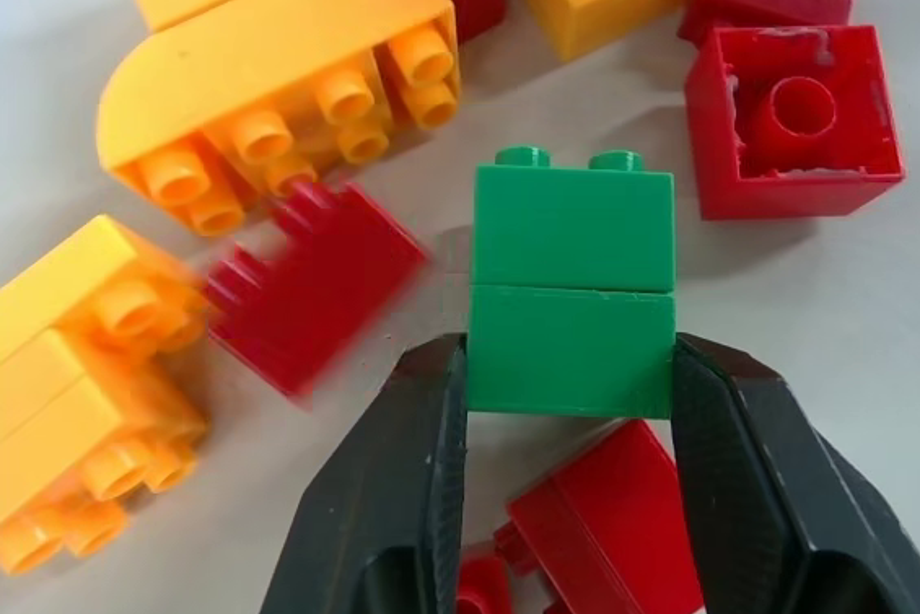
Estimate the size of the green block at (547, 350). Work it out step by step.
Actual span ≈ 3.0 cm
Edge pixels: (467, 347), (671, 357)
Span in pixels = sqrt((671 - 467)^2 + (357 - 347)^2) = 204 px
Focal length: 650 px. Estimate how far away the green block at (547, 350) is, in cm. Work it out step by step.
Distance from the camera = focal length * actual span / span in pixels = 650 * 3.0 / 204 = 9.6 cm
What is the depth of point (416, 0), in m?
0.109
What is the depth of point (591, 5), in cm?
12.1
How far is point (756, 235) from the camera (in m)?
0.126
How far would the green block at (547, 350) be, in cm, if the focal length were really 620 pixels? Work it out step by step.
Distance from the camera = focal length * actual span / span in pixels = 620 * 3.0 / 204 = 9.1 cm
